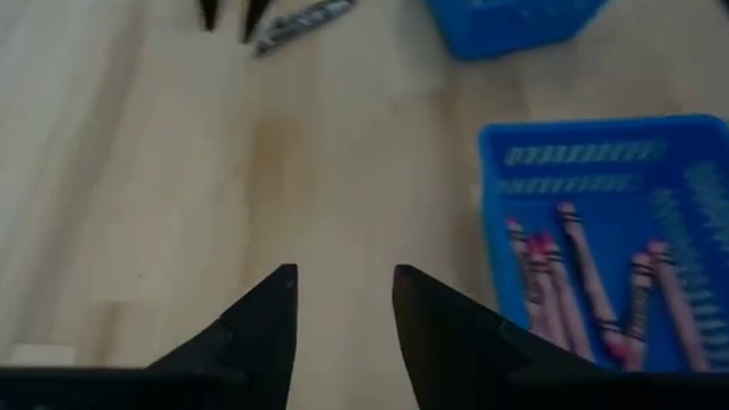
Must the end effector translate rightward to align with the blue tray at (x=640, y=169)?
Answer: Yes
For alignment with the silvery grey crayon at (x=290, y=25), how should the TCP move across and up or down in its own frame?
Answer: You'd move 2.7 centimeters left and 8.0 centimeters up.
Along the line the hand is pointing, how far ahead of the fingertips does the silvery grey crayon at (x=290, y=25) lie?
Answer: Looks like 28.0 centimeters.
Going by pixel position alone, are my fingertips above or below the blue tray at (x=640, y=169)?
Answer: The fingertips appear below the blue tray at (x=640, y=169) in the picture.
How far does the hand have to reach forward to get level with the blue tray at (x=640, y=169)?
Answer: 12.7 centimeters more.
